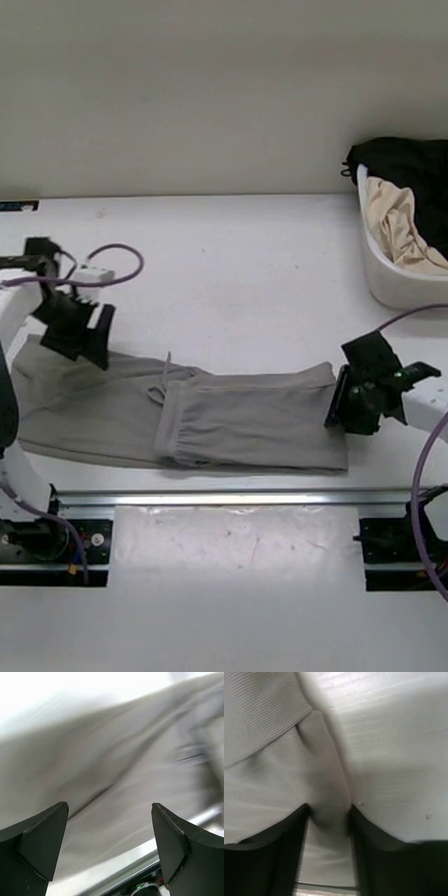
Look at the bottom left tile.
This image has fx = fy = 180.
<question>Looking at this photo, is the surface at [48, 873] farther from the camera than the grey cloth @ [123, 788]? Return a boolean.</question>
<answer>False</answer>
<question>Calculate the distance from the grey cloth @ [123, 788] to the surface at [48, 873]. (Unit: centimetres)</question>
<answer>Roughly 13.7cm in a straight line.</answer>
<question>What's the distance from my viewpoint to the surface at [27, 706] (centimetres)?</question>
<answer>Close to 15.1cm.</answer>
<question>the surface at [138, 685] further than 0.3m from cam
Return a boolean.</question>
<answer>False</answer>
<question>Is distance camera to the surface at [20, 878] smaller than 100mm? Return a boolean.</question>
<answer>True</answer>
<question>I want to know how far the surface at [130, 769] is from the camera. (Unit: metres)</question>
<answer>Around 0.213m.</answer>
